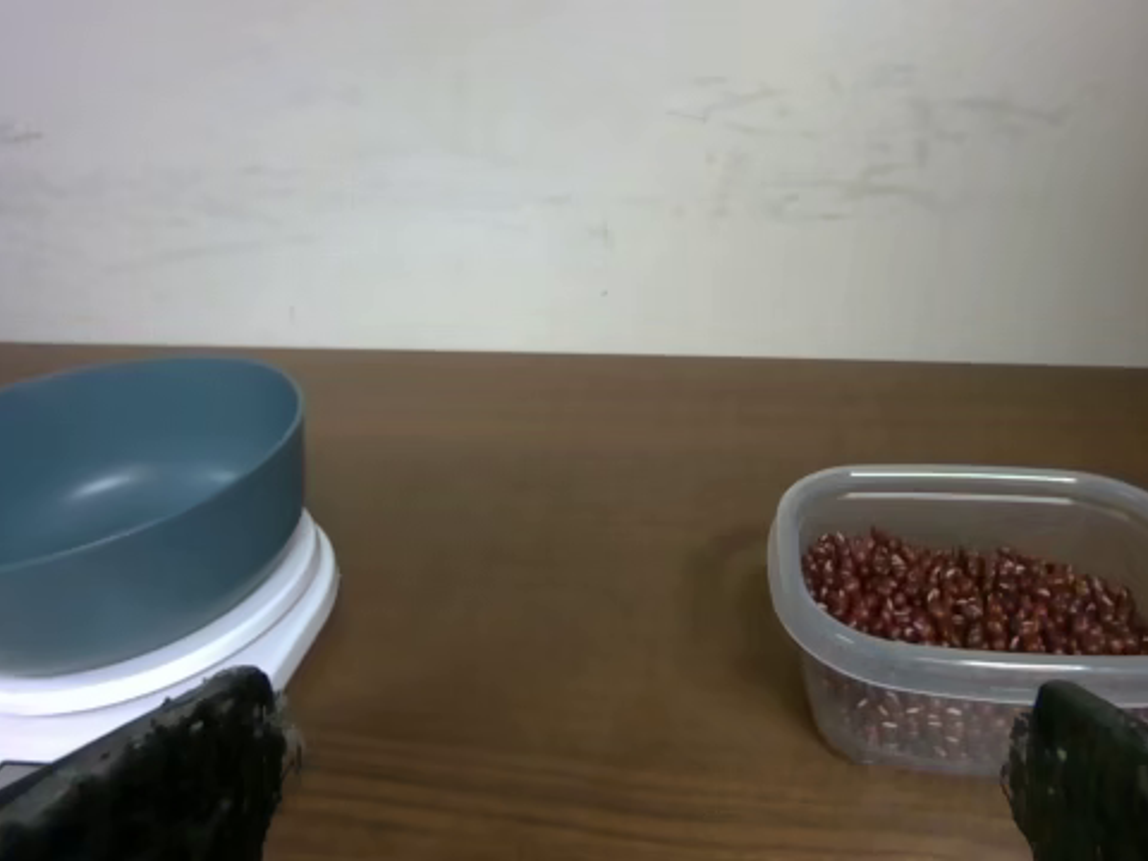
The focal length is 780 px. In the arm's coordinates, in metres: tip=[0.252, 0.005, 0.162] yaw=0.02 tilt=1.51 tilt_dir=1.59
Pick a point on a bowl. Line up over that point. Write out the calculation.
Bowl: pixel (104, 481)
Where the gripper would land: below the image
Offset right in the image ≈ -0.272 m
Offset up in the image ≈ 0.245 m
Image right, in the arm's axes = (cos(yaw), sin(yaw)) = (cos(0.02), sin(0.02)) = (1.000, 0.020)
Image up, in the arm's axes = (-sin(yaw), cos(yaw)) = (-0.020, 1.000)
Move = offset right * image right + offset up * image up = -0.272 * (1.000, 0.020) + 0.245 * (-0.020, 1.000) = (-0.277, 0.240) m
Target = tip + move = (0.252, 0.005) + (-0.277, 0.240) = (-0.025, 0.245) m
Length of the move = sqrt((-0.277)^2 + 0.240^2) = 0.367 m
Already lined up (within 0.02 m)? 0.367 >= 0.02, so no
